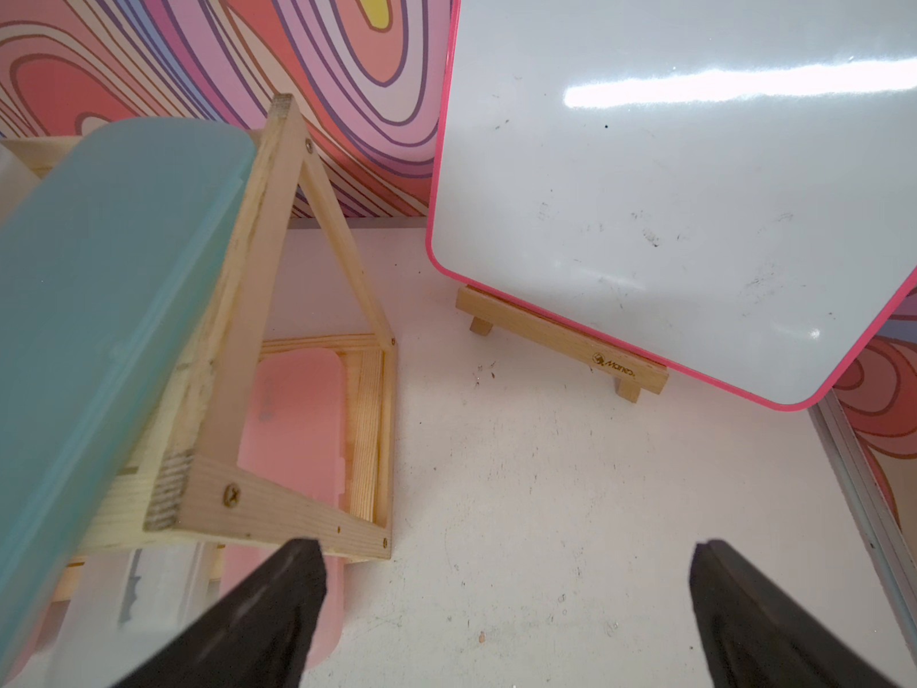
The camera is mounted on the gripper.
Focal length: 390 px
For a straight-on approach to the teal case @ (89, 311), shift the end effector 5.3 inches left and 1.7 inches up.
Depth-wise, along the approach, the teal case @ (89, 311) lies in front of the fingers by 1.9 inches.
